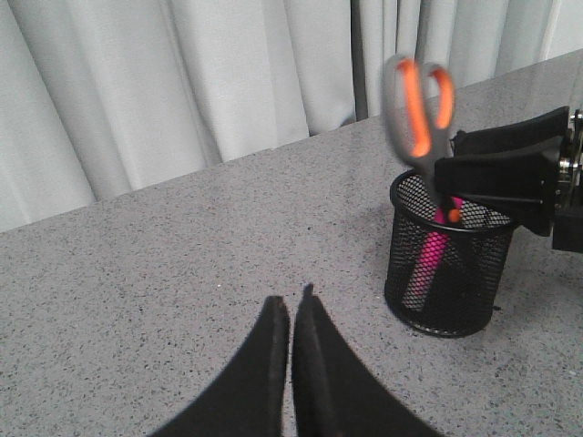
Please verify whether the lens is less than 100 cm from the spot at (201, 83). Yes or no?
yes

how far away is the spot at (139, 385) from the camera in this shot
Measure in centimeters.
31 cm

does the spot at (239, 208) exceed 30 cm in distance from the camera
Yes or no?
yes

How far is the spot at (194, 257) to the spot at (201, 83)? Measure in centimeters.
21 cm

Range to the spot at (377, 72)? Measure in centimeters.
63 cm

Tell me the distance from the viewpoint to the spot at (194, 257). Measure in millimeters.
418 mm

